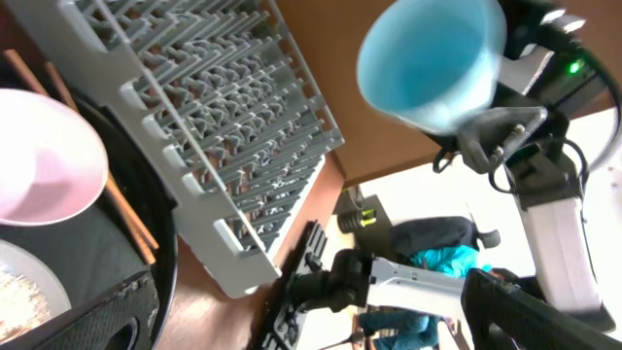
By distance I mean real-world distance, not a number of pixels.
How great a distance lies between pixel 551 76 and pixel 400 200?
2521 millimetres

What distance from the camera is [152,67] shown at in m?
0.459

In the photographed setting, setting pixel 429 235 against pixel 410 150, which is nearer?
pixel 410 150

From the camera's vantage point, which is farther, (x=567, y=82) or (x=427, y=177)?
(x=427, y=177)

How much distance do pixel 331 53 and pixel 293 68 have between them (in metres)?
0.111

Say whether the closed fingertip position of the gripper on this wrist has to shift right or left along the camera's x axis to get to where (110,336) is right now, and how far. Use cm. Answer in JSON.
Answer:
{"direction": "left", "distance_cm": 4.7}

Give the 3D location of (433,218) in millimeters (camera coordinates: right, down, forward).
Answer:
(1045, 364, 2696)

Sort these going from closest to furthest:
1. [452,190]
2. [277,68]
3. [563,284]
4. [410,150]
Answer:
[563,284] → [277,68] → [410,150] → [452,190]

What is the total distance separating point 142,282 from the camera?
8.8 cm

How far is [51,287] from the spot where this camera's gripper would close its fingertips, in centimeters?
30.1

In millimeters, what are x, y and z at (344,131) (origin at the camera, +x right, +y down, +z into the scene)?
(96, -130, 935)

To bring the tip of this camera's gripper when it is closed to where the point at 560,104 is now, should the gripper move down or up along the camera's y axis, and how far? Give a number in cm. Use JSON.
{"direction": "up", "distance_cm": 10.3}

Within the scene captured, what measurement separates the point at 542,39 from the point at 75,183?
436mm

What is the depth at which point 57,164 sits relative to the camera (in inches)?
12.35

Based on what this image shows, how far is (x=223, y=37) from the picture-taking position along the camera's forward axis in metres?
0.617

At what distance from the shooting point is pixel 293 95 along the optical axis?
73.9 centimetres

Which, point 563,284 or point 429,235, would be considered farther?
point 429,235

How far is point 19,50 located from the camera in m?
0.331

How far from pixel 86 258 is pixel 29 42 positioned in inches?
9.61

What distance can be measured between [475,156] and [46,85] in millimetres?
424

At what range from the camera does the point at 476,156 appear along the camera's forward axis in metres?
0.243

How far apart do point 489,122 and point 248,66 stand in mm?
525

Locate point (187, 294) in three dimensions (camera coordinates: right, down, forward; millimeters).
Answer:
(-162, 154, 409)

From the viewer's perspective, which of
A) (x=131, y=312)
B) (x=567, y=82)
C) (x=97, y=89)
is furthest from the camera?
(x=97, y=89)

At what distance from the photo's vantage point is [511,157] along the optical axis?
13.02 inches

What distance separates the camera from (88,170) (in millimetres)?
314

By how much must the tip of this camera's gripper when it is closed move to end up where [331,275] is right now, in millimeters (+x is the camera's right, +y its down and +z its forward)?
(34, 129, 418)
